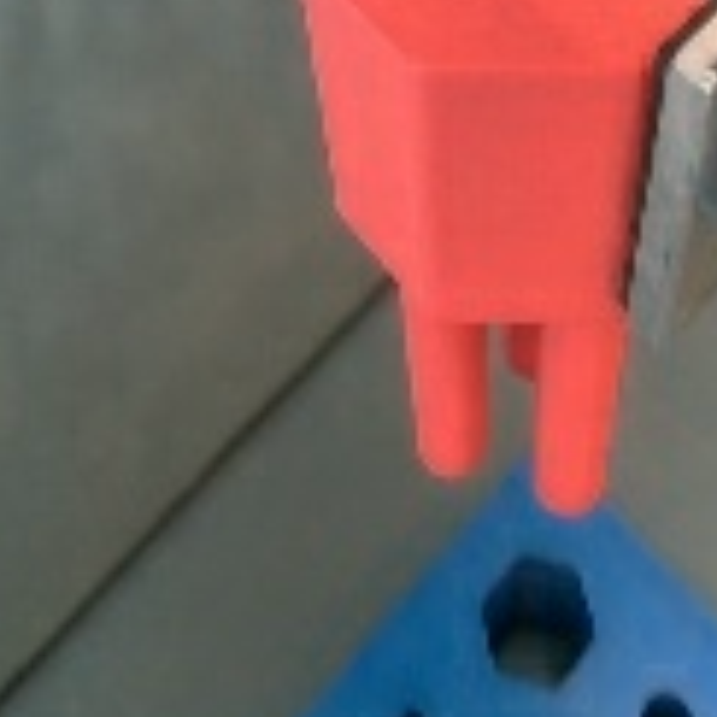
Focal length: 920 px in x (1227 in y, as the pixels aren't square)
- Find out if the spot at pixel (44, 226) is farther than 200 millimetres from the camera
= yep
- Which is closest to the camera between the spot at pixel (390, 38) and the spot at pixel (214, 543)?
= spot at pixel (390, 38)
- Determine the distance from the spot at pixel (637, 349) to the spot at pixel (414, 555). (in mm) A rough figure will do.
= 140
